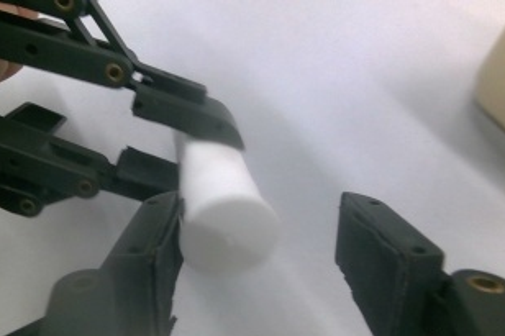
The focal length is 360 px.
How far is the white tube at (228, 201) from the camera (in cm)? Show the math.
Actual size ≈ 2.2 cm
Endpoints: (183, 203), (262, 200)
Size in pixels = sqrt((262 - 183)^2 + (203 - 200)^2) = 79 px
Depth = focal length * actual size / size in pixels = 360 * 2.2 / 79 = 10.0 cm
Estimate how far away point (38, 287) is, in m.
0.182
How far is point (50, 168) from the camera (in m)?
0.120
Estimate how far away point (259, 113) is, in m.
0.210
